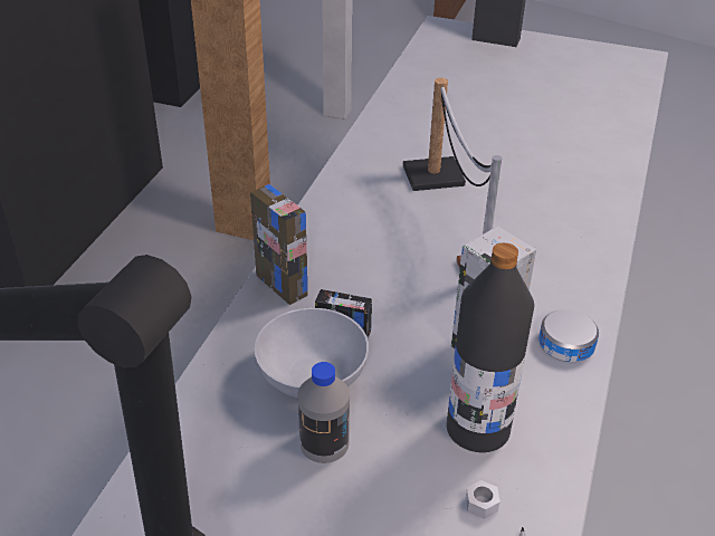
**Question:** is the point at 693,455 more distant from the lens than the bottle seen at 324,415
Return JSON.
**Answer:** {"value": true}

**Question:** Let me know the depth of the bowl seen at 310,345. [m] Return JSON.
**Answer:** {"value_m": 1.34}

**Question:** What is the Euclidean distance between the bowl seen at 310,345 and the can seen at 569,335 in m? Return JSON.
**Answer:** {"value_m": 0.38}

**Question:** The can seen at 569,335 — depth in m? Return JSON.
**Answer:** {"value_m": 1.33}

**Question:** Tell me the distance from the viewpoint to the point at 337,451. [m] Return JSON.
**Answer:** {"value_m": 1.18}

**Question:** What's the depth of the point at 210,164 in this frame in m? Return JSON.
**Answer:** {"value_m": 2.48}

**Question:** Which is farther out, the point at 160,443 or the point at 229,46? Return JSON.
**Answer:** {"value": "point at 229,46"}

